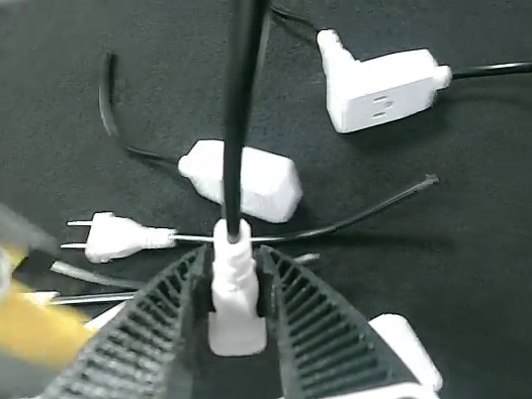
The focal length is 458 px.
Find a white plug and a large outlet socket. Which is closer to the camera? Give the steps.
White plug: at (233, 319), depth: about 12.2 cm
Large outlet socket: at (382, 89), depth: about 21.4 cm
Compare the depths: 12.2 < 21.4
Closer to the camera: white plug
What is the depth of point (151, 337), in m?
0.093
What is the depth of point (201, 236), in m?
0.221
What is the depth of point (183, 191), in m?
0.239
